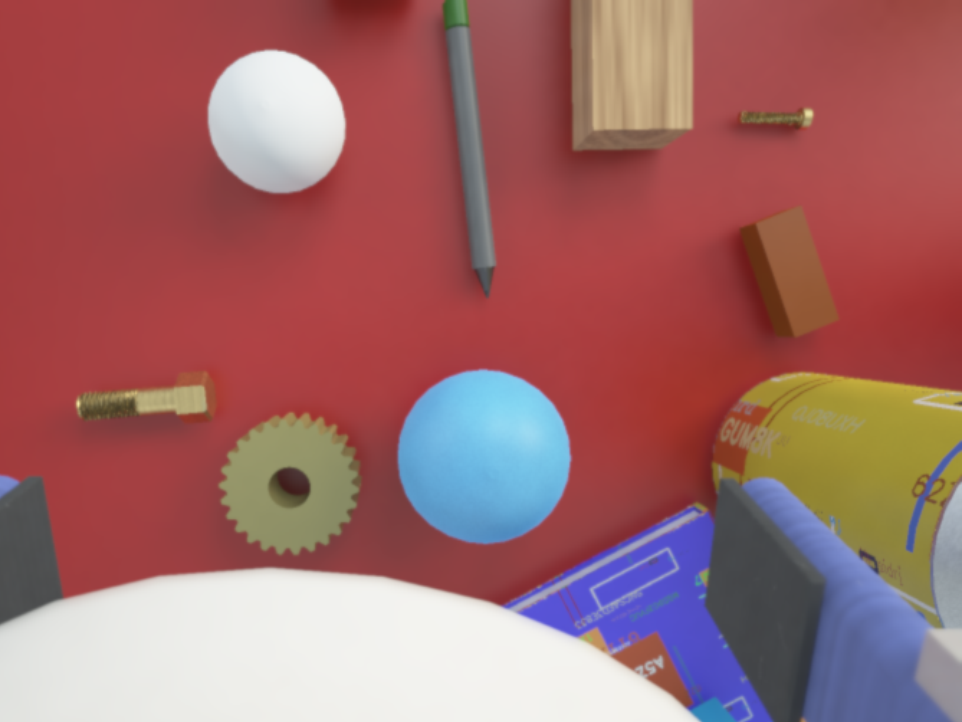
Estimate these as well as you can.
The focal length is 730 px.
- which direction should the robot hand go, and how much, to face the block @ (631, 72) straight on
(Unit: cm)
- Right 7.0 centimeters, up 8.8 centimeters
- To get the pen straight ahead of the gripper, up or down in its camera view?
- Up
- The can, left or right of the fingertips, and how much (cm)?
- Right 11.8 centimeters
- Left or right of the gripper: the pen?
- Right
- How far do I need to slide sideways to line up with the bolt @ (154, 400) (cm)?
- Left 8.9 centimeters
